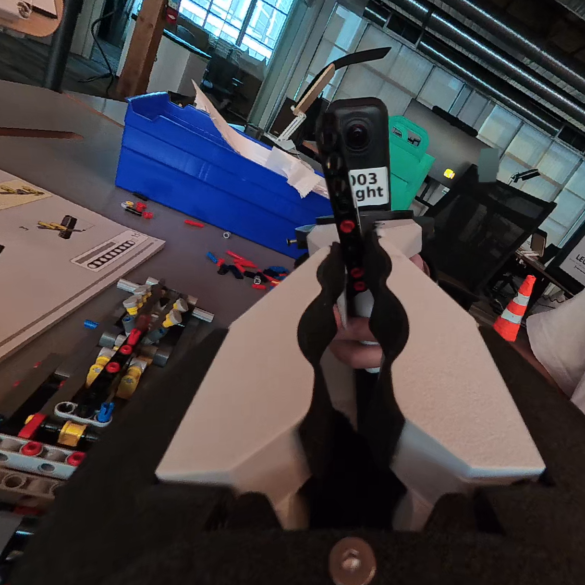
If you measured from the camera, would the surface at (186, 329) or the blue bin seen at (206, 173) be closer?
The surface at (186, 329).
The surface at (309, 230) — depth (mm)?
Roughly 227 millimetres.
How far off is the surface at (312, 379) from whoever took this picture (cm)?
Roughly 8.2 centimetres.
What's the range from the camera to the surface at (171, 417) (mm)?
Roughly 79 millimetres.
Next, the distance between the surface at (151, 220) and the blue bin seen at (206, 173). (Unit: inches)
Roughly 3.4 inches.
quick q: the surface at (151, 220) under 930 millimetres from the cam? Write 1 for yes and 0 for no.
1
